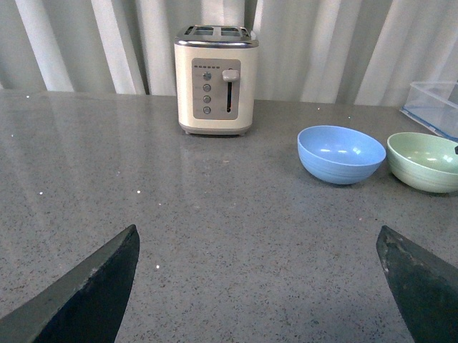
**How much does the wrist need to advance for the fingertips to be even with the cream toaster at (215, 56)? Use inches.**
17.4

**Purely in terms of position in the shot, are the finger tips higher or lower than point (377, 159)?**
lower

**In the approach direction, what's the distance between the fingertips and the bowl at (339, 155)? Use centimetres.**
37.5

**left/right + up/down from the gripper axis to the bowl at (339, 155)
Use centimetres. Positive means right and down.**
18.7, 15.1

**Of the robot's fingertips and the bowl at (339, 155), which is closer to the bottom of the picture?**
the robot's fingertips

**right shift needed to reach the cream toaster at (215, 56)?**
no

